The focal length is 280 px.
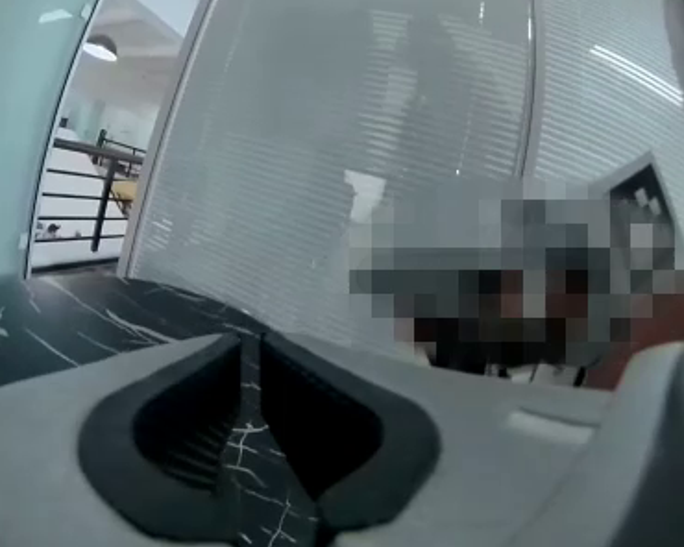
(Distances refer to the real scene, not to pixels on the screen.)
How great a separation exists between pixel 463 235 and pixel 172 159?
0.924 m

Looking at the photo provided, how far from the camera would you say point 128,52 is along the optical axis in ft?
4.375

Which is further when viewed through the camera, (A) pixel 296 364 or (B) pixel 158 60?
(B) pixel 158 60

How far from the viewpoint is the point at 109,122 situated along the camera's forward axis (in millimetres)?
1522

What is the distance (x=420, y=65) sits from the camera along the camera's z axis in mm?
664

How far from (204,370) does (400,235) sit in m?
0.713

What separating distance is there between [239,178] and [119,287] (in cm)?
46.7

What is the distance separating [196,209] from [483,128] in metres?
0.879

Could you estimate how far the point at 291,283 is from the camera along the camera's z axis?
2.632 feet

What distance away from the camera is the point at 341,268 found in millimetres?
782

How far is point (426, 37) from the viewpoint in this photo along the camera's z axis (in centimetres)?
64.5

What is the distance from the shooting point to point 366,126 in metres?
0.708

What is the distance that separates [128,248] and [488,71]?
52.13 inches

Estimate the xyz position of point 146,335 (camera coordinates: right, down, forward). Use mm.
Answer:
(-382, 148, 486)

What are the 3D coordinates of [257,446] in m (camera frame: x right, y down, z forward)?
(-0.111, 0.270, 0.401)

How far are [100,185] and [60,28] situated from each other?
4.356 feet

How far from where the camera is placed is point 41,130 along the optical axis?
0.793 meters

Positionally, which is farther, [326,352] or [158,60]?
[158,60]

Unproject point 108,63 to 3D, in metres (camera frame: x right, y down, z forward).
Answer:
(-1.738, -1.586, 1.230)

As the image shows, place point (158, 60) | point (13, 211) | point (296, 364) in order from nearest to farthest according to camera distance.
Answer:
point (296, 364) → point (13, 211) → point (158, 60)

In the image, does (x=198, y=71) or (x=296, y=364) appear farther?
(x=198, y=71)

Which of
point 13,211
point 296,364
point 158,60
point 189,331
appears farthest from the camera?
point 158,60

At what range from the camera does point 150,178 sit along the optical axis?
0.780 meters
